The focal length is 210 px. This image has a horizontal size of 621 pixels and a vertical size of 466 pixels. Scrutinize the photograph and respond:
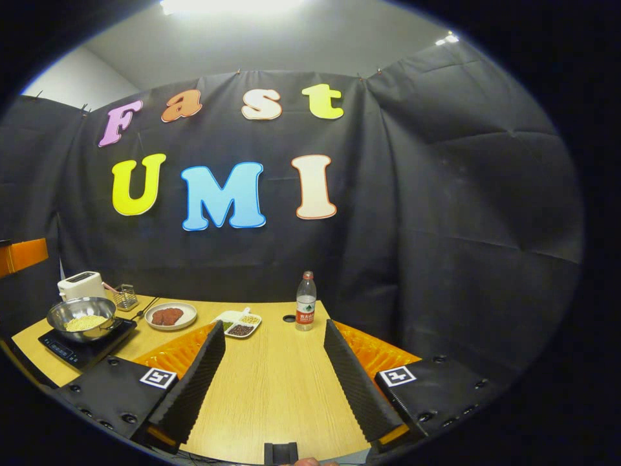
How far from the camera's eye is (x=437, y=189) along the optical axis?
2.077ft

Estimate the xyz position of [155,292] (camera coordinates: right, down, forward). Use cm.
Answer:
(-71.7, 32.4, 73.9)

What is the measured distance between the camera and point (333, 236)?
0.869 meters

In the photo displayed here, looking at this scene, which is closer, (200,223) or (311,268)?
(200,223)

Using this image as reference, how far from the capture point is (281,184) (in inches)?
32.01

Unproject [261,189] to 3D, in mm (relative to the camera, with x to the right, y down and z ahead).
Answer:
(-194, -197, 798)

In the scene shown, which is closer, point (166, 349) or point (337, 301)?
point (166, 349)

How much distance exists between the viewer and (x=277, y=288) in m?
0.845

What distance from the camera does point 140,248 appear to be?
702 mm

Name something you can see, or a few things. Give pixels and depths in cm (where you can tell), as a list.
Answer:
- wooden table (273,388): 33.1 cm
- water bottle (305,301)
- divided dish (239,323): 60.0 cm
- small wire holder (124,296)
- steel pot (82,318)
- white toaster (81,285)

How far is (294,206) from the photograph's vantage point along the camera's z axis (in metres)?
0.830

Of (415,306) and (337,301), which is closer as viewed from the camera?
(415,306)

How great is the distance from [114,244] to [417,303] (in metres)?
1.355

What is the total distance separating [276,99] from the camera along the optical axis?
78.5cm

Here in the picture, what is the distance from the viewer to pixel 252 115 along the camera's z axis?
2.511 ft

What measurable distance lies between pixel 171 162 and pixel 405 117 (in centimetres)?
104.7

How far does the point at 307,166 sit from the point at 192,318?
80.2 centimetres

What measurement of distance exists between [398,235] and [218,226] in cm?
73.3
